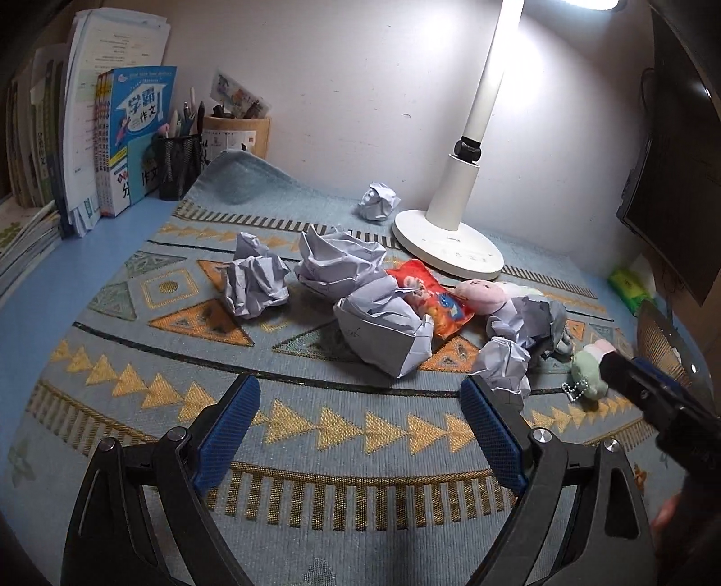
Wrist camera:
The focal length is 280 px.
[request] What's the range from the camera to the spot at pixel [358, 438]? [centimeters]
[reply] I'd say 13.7 centimeters.
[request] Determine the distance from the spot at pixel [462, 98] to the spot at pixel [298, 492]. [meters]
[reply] About 0.456 meters.
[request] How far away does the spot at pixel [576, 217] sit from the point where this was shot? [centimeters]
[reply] It's 39.4 centimeters away.
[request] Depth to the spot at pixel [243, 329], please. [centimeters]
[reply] Estimated at 17.6 centimeters.
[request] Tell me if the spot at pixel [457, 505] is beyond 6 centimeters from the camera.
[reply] Yes
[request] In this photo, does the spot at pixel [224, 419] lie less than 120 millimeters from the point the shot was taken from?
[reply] Yes
